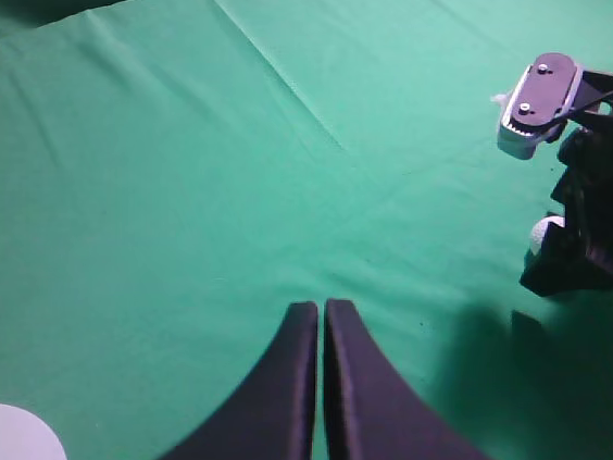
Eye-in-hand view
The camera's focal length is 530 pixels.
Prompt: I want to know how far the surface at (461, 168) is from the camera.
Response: 485 millimetres

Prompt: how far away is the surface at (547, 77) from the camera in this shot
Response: 326 millimetres

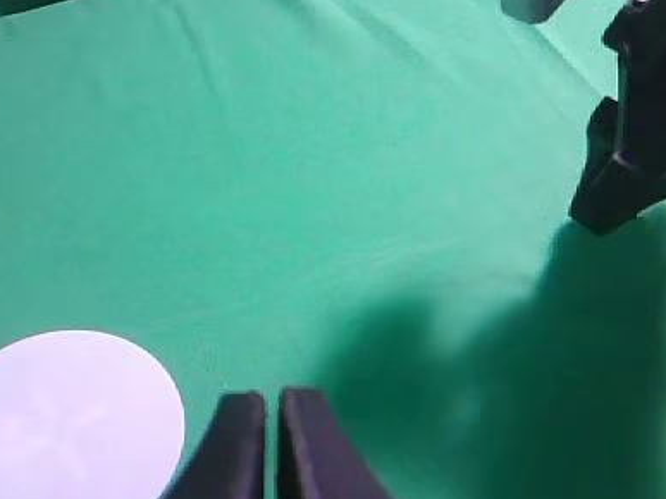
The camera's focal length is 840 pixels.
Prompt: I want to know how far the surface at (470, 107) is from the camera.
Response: 543 millimetres

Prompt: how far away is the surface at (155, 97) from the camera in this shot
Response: 575 millimetres

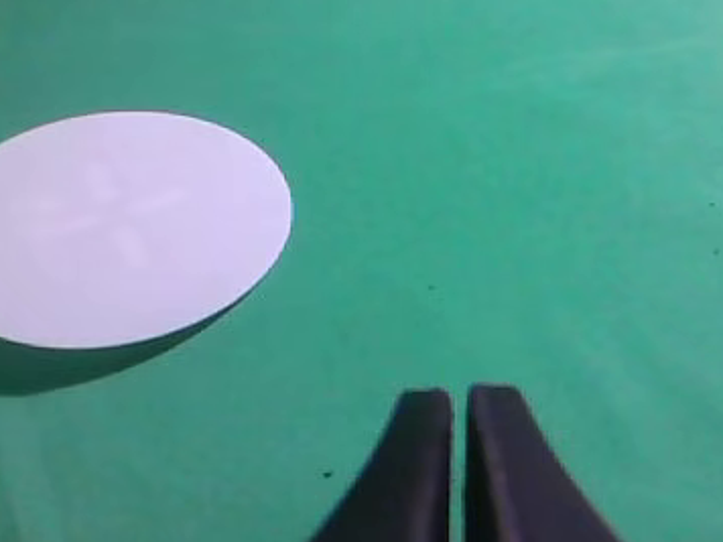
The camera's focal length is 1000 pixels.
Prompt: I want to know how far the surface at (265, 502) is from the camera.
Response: 268 millimetres

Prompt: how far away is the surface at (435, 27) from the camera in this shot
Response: 429 millimetres

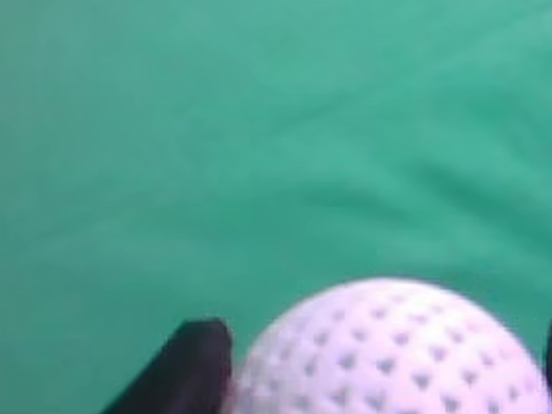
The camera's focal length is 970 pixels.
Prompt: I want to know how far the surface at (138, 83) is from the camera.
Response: 336 millimetres

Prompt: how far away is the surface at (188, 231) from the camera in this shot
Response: 326 millimetres

